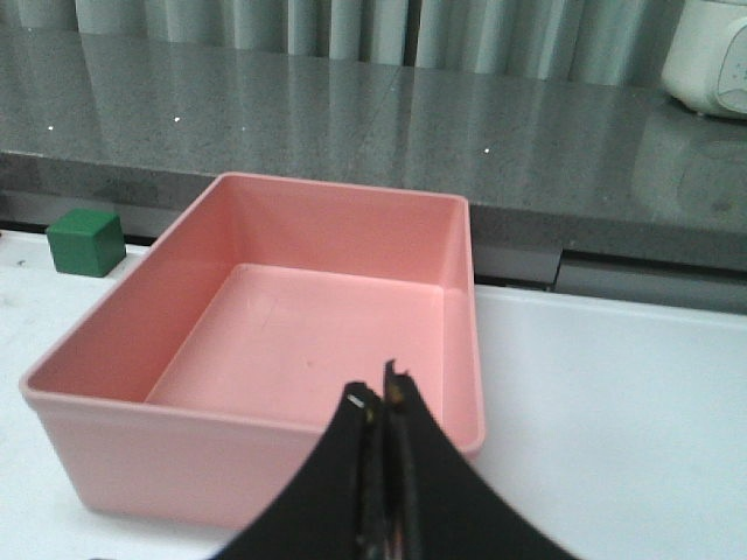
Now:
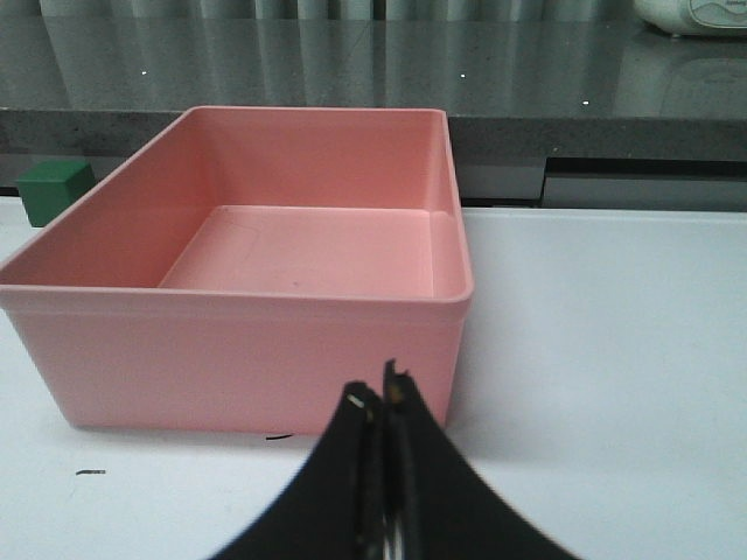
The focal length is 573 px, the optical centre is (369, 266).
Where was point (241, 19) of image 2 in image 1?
[273, 53]
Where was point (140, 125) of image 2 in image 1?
[170, 183]
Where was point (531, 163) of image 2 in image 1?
[548, 251]
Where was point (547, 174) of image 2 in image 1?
[563, 261]
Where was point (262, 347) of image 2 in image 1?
[276, 467]
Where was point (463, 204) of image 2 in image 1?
[477, 284]
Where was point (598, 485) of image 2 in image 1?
out of view
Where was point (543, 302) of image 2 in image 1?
[548, 406]
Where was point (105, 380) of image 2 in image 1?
[123, 479]
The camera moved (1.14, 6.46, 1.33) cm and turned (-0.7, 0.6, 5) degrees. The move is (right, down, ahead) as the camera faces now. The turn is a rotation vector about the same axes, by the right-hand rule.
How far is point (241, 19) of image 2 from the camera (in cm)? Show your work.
Same point in image 1: (273, 53)
Lens distortion: small
Corrected for the turn = (273, 53) rotated by (0.7, -0.6, -5) degrees = (248, 54)
Parallax in y = 54 - 19 = 35 px
Pixels from centre = 54 - 266 = -212 px
Depth = (focal length * move down - pixels from centre * move ahead) / parallax = (573 * 6.46 - (-212) * 1.33) / 35 = (3701.58 - (-281.96)) / 35 = 3983.54 / 35 = 113.8 cm
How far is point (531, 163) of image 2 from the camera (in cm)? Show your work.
Same point in image 1: (548, 251)
Lens distortion: small
Corrected for the turn = (548, 251) rotated by (0.7, -0.6, -5) degrees = (539, 229)
Parallax in y = 229 - 163 = 66 px
Pixels from centre = 229 - 266 = -37 px
Depth = (focal length * move down - pixels from centre * move ahead) / parallax = (573 * 6.46 - (-37) * 1.33) / 66 = (3701.58 - (-49.21)) / 66 = 3750.79 / 66 = 56.8 cm
